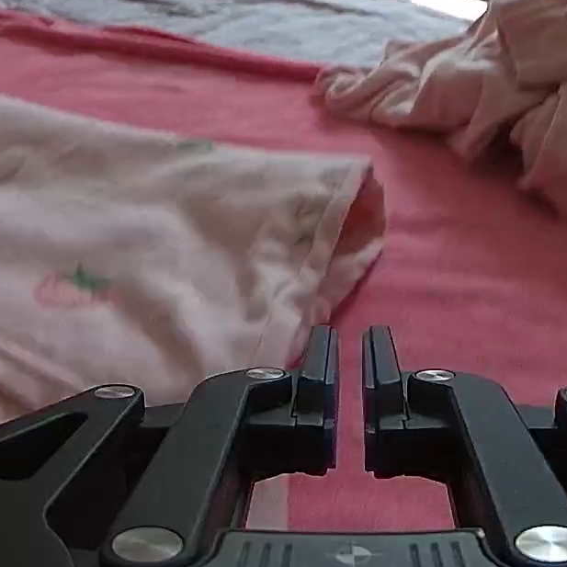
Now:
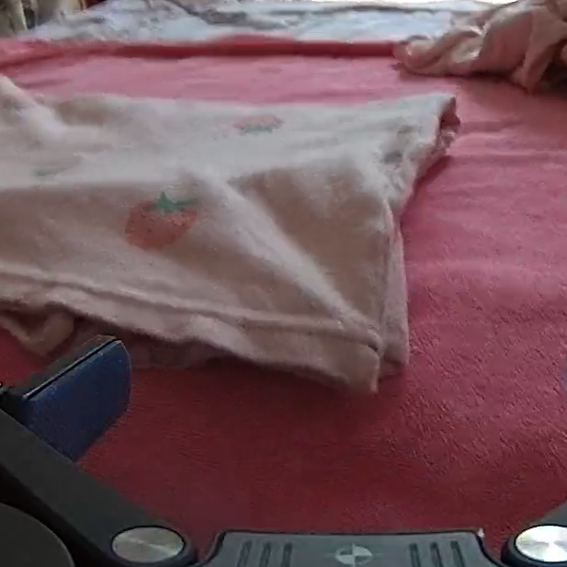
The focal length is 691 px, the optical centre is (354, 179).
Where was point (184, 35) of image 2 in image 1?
[86, 14]
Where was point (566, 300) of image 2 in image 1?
out of view
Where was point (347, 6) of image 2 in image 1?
out of view
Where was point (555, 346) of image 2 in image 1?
out of view
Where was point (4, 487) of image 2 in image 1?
on the gripper
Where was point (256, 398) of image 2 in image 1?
out of view
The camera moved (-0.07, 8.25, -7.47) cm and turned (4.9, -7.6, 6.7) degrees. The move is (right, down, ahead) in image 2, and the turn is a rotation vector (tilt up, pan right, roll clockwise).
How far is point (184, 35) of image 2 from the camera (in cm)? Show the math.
Same point in image 1: (86, 14)
Lens distortion: too large to triangulate
Depth ≈ 78.2 cm
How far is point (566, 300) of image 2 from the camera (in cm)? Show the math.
Same point in image 1: out of view, so can't triangulate
Depth ≈ 23.0 cm
